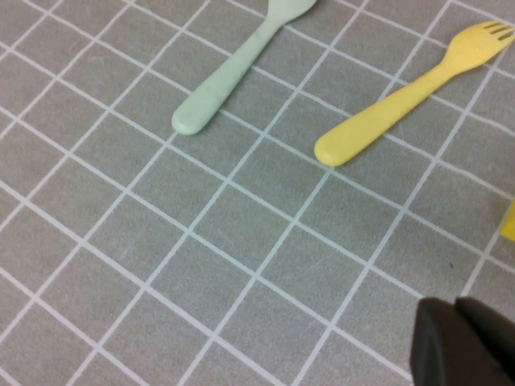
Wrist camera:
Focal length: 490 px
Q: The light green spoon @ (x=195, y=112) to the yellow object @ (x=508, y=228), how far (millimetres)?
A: 186 mm.
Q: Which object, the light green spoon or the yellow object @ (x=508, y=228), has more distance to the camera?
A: The light green spoon.
